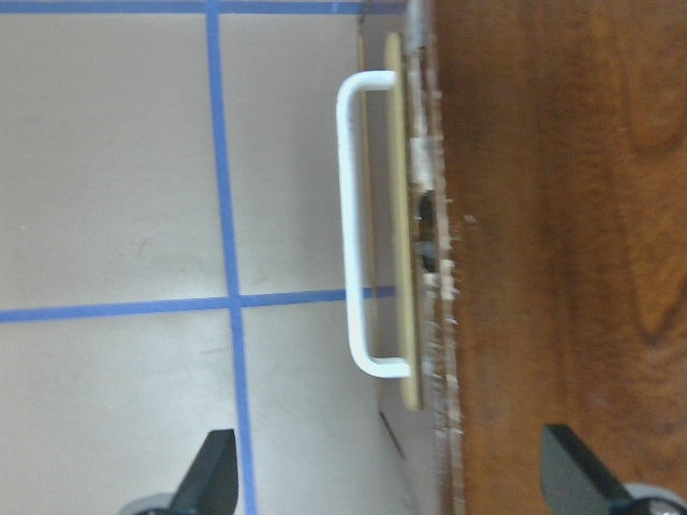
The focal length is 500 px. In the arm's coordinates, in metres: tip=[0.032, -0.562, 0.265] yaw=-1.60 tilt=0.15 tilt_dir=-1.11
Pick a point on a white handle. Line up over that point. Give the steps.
White handle: at (366, 81)
Spot straight below the gripper: (321, 312)
Offset right in the picture ≈ 0.017 m
Offset up in the picture ≈ 0.152 m
Picture right, in the arm's axes = (cos(yaw), sin(yaw)) = (cos(-1.60), sin(-1.60)) = (-0.029, -1.000)
Picture up, in the arm's axes = (-sin(yaw), cos(yaw)) = (1.000, -0.029)
Move = offset right × picture right + offset up × picture up = 0.017 × (-0.029, -1.000) + 0.152 × (1.000, -0.029) = (0.152, -0.021) m
Goal = tip + move = (0.032, -0.562) + (0.152, -0.021) = (0.184, -0.583) m
Length of the move = √(0.152² + (-0.021)²) = 0.153 m
Already lined up (within 0.02 m)? 0.153 ≥ 0.02, so no
